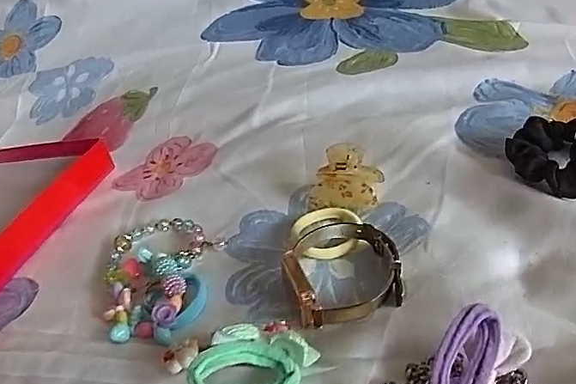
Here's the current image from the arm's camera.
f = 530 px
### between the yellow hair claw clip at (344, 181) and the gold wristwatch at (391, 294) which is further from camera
Farther: the yellow hair claw clip

